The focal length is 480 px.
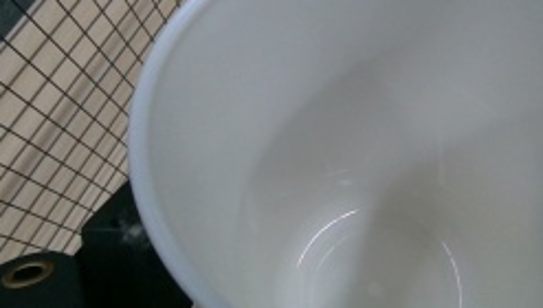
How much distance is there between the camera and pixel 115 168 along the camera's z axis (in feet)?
1.00

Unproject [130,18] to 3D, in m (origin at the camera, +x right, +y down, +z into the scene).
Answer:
(-0.099, -0.097, 0.355)

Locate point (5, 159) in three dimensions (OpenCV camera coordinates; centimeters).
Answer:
(-16.4, 0.3, 32.5)

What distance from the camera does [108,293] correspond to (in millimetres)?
75

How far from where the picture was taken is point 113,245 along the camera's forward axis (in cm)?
7.1

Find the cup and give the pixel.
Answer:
(394, 199)

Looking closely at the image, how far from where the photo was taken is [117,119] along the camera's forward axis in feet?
1.06

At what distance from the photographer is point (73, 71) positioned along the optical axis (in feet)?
1.12

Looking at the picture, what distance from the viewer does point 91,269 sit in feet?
0.24

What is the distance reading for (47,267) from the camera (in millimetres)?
69

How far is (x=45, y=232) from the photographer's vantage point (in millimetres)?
301
